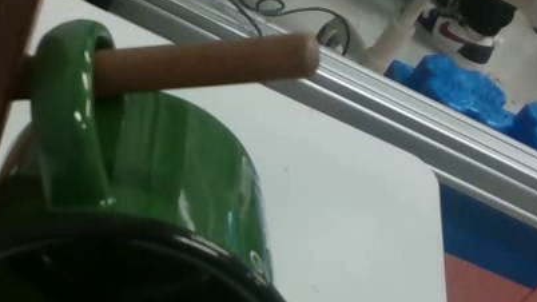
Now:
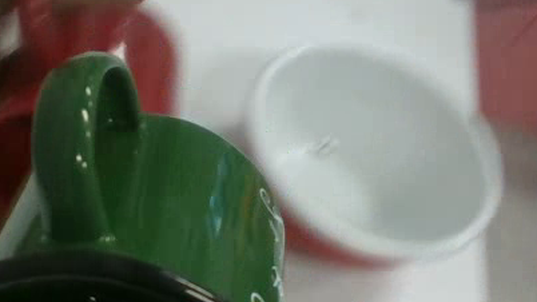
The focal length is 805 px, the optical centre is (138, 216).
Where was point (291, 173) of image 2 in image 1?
out of view
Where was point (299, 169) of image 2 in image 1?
out of view
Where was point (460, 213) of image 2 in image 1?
out of view
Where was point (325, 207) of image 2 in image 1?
out of view
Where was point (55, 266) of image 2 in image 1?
moved
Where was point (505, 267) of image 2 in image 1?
out of view
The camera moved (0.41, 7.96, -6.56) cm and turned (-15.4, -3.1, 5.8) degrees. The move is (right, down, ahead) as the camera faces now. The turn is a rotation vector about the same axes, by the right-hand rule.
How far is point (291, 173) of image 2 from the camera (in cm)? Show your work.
Same point in image 1: out of view, so can't triangulate
Depth ≈ 49.0 cm
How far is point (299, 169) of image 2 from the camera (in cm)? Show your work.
Same point in image 1: out of view, so can't triangulate
Depth ≈ 49.3 cm
